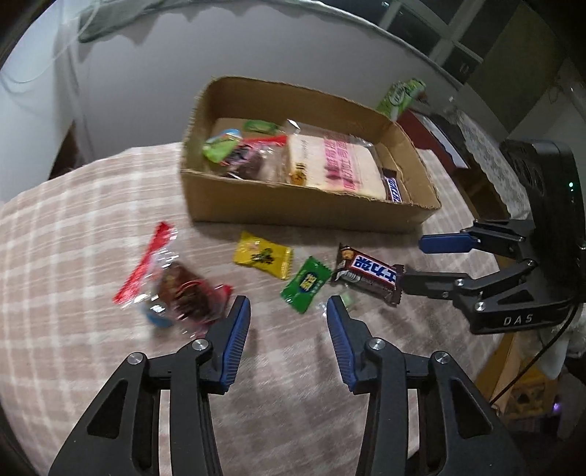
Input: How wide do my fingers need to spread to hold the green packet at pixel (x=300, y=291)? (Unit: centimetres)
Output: About 2.3 centimetres, judging by the image.
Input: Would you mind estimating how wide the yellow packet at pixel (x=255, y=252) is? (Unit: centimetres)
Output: Best guess: 2.4 centimetres.
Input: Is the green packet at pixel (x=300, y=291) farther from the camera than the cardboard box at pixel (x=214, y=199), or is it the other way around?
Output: The green packet is farther.
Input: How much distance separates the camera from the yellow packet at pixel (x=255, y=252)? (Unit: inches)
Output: 7.2 inches.
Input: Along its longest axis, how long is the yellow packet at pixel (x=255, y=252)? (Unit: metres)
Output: That's around 0.048 metres.
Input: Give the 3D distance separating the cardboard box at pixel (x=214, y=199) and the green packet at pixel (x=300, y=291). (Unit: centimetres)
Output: Around 9.9 centimetres, point to point.
